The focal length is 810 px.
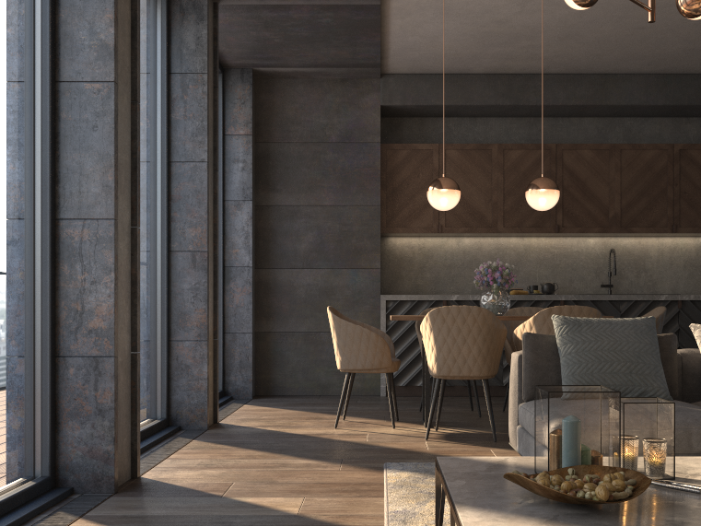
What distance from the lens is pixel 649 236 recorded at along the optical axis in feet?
26.5

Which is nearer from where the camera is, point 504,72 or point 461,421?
point 461,421

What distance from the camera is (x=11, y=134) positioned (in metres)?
3.31

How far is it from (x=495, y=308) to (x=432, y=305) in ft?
6.49

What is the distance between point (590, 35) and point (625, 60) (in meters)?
0.82

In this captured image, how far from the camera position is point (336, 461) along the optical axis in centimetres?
427

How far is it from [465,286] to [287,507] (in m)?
5.14

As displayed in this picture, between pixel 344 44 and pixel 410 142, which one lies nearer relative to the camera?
pixel 344 44

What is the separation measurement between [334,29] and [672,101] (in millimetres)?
3407

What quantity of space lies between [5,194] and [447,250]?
5462 mm

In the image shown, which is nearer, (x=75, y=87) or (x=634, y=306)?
(x=75, y=87)

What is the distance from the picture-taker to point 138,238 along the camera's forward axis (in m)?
3.96

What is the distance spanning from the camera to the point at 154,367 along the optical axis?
5273mm

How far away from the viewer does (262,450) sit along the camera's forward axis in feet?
15.2

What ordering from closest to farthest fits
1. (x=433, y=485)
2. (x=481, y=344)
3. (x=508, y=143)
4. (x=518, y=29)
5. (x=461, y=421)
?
(x=433, y=485) → (x=481, y=344) → (x=461, y=421) → (x=518, y=29) → (x=508, y=143)

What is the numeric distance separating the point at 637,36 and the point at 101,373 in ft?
17.1

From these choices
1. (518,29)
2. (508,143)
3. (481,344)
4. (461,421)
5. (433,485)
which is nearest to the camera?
(433,485)

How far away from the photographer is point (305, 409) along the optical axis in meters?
6.59

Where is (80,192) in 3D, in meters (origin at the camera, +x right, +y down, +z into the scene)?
(-1.18, -0.31, 3.63)

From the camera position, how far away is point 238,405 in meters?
6.84

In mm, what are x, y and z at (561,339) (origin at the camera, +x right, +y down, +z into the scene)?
(1049, 380, 3995)

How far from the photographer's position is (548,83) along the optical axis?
7761 millimetres

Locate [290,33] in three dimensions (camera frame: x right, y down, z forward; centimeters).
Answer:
(-47, -182, 661)
